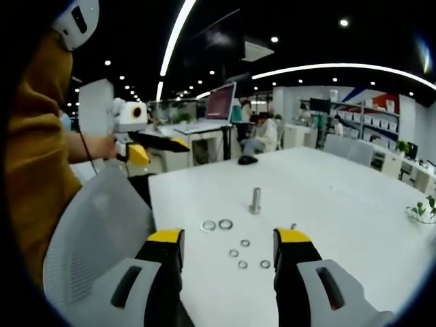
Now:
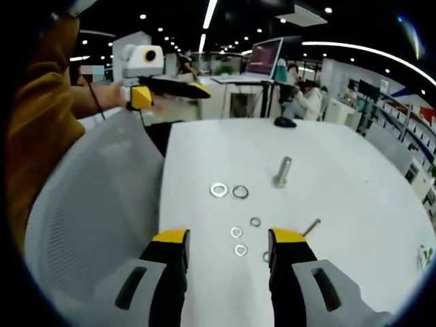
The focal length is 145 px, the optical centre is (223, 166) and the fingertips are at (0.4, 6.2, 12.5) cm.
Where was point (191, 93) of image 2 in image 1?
[172, 148]
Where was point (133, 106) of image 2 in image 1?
[128, 162]
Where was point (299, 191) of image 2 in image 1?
[274, 212]
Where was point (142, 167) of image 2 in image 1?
[132, 218]
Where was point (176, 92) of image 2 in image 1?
[160, 146]
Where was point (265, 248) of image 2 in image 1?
[262, 258]
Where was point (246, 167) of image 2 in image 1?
[225, 204]
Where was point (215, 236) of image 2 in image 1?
[215, 261]
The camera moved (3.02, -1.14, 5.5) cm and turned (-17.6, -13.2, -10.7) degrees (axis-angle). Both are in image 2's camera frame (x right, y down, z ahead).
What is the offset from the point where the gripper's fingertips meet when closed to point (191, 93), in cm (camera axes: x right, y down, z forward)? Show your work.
Match in image 1: (172, 148)
Lens distortion: significant, but it mostly cancels in the depth
With the camera's turn undone = (172, 148) rotated by (17.6, 13.2, 10.7) degrees = (213, 95)
Parallax in x = 213 − 191 = 22 px
Pixels from centre = 213 − 223 = -10 px
Depth = (focal length × move right − pixels from centre × move ahead) / parallax = (145 × 3.02 − (-10) × 5.5) / 22 = (437.9 − (-55)) / 22 = 492.9 / 22 = 22.4 cm
Right of the camera ≈ -5.7 cm
Down from the camera ≈ -12.6 cm
From the fingertips = (right, down, depth) − fingertips = (-5.7, -12.6, 22.4) − (0.4, 6.2, 12.5) = (-6.1, -18.8, 9.9) cm
Would the fingertips close on that exact spot? no
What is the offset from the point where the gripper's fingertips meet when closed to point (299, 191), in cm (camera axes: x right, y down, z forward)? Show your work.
Match in image 1: (274, 212)
Lens distortion: too large to triangulate
Depth by eye ≈ 27.7 cm
Right of the camera ≈ 16.2 cm
Down from the camera ≈ 5.3 cm
From the fingertips = (right, down, depth) − fingertips = (16.2, 5.3, 27.7) − (0.4, 6.2, 12.5) = (15.8, -0.9, 15.2) cm
Would the fingertips close on that exact spot? no
